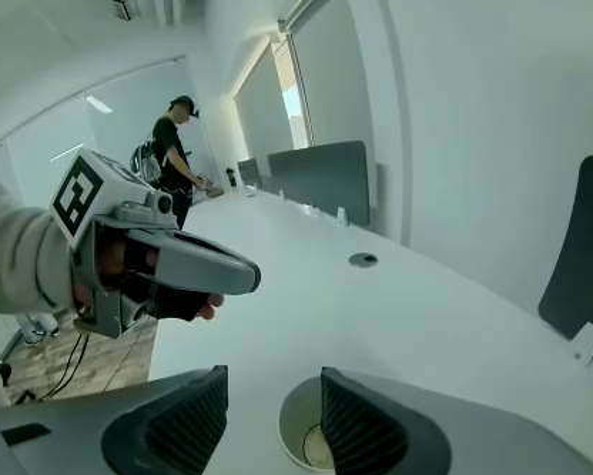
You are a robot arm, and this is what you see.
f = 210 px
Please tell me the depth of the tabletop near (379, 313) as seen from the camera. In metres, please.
Somewhere near 0.32 m.
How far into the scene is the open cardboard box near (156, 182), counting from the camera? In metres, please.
I can't answer that: there isn't an open cardboard box in the photo.
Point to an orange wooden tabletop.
I can't tell, because I don't see any orange wooden tabletop.
